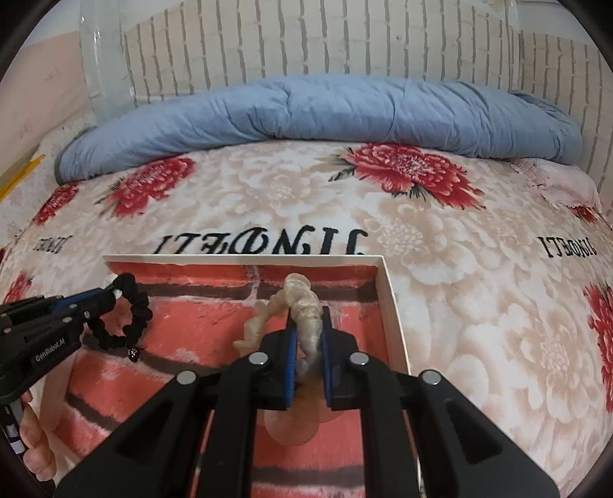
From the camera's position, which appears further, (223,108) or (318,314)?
(223,108)

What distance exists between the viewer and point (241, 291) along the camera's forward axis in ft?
0.71

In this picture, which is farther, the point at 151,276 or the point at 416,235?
the point at 416,235

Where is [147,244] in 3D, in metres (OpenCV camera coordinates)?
(-0.228, -0.010, 0.282)

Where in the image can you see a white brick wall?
(345, 42)

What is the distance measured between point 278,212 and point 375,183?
16.4 centimetres

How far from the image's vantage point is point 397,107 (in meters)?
0.45

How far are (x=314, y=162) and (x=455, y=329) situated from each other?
363 millimetres

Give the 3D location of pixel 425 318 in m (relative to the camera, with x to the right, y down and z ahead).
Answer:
(0.107, 0.061, 0.188)

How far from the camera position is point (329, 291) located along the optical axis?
215 millimetres

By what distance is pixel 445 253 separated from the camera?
23.6 cm

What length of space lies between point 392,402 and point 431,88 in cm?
71.8

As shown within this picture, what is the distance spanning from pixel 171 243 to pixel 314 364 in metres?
0.27

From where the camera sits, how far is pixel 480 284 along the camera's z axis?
0.20 metres

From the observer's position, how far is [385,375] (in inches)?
2.53

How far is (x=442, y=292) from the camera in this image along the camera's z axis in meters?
0.20

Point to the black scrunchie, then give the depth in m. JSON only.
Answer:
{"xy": [134, 318], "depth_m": 0.161}

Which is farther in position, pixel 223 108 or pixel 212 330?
pixel 223 108

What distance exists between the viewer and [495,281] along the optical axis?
0.668 feet

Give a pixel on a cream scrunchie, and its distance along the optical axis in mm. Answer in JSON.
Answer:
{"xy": [291, 303], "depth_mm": 123}
